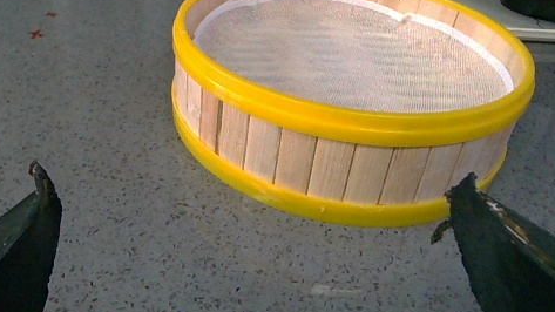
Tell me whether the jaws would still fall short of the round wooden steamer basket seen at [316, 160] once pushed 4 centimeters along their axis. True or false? true
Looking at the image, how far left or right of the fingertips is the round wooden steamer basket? 4.2 centimeters right
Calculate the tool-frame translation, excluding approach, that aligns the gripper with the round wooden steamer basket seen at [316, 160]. 4.2 centimeters right, then 6.6 centimeters down
